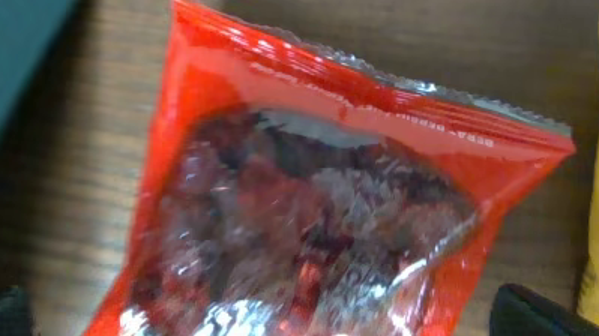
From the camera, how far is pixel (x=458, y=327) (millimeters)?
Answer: 151 mm.
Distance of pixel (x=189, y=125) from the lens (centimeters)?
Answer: 12.5 cm.
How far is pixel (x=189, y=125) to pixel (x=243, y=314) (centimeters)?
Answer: 5.0 cm.
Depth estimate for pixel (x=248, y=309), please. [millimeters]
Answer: 120 mm.
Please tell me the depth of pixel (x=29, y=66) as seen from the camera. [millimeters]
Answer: 135 mm.
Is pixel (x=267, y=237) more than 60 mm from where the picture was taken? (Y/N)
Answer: Y.
